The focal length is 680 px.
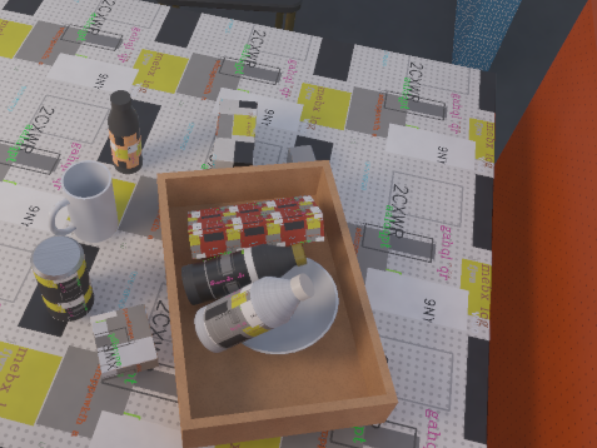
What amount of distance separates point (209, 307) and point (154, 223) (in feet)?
0.749

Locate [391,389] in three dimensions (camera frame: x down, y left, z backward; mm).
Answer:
(201, -111, -839)

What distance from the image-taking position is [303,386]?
902mm

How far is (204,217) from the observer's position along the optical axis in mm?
960

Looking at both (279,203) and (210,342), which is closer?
(210,342)

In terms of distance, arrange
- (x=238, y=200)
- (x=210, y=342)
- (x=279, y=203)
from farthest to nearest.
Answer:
(x=238, y=200), (x=279, y=203), (x=210, y=342)

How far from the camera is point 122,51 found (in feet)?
4.014

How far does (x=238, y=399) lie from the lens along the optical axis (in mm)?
879

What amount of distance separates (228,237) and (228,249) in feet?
0.059

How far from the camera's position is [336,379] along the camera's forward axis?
35.98 inches

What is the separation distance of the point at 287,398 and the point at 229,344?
115 mm

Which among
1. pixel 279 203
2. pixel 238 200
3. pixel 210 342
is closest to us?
pixel 210 342

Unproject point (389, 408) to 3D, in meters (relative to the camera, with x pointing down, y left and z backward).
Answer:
(0.225, -0.111, -0.846)

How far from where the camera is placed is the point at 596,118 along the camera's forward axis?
1023mm

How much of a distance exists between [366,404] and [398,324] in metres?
0.180

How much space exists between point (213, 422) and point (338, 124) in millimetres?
591

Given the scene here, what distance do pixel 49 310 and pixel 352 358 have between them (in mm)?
416

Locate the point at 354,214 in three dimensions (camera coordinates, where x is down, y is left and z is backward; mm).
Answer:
(-15, -87, -1078)

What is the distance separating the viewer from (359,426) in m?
0.885

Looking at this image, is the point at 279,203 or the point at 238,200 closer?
the point at 279,203

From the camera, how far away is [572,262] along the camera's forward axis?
98.9 cm

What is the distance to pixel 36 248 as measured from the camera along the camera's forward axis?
831 mm
